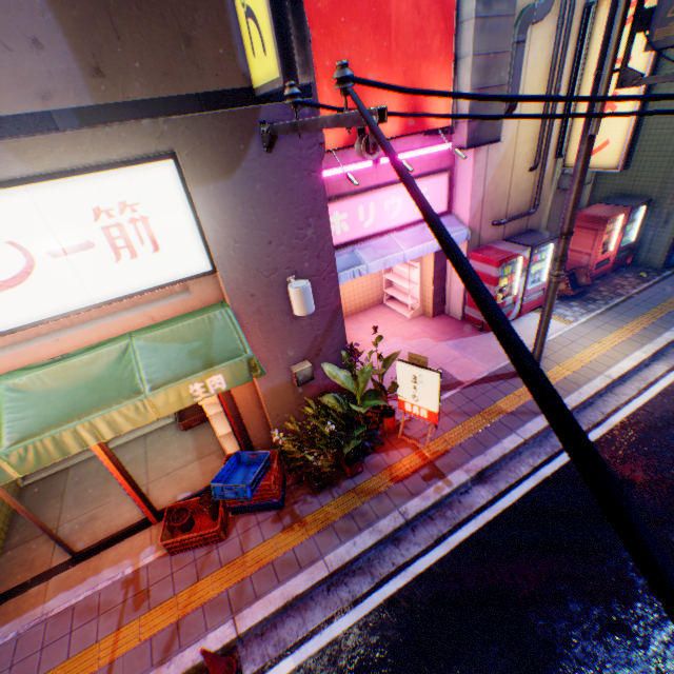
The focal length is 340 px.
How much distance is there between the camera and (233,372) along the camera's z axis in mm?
4031

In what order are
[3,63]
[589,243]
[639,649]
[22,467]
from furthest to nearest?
[589,243]
[639,649]
[22,467]
[3,63]

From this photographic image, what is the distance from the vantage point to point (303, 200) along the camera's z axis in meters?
4.29

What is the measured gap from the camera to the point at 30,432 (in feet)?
11.2

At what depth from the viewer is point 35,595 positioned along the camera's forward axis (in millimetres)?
5145

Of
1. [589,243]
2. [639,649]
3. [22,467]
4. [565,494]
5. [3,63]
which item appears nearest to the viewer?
[3,63]

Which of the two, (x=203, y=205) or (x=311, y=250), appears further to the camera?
(x=311, y=250)

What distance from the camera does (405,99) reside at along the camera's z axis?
5992 mm

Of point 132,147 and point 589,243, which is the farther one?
point 589,243

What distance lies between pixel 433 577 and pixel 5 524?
749 cm

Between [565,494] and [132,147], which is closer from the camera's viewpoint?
[132,147]

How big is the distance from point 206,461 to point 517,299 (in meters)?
8.65

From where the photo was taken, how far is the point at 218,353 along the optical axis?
4.12 m

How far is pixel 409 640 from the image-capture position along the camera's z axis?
4293 mm

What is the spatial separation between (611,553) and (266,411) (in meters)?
5.43

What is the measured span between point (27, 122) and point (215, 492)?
4.78 m

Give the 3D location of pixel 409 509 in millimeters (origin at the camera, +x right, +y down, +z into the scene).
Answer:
(1172, 2798, 5477)

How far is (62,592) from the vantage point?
5.13m

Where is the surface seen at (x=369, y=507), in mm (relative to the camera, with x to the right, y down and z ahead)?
(534, 2825, 5598)

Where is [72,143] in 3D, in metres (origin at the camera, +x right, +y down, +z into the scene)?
(-2.40, -1.75, 3.06)

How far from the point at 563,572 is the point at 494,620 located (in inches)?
48.5

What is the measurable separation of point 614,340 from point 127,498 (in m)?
11.3

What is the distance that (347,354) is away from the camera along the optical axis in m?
5.39
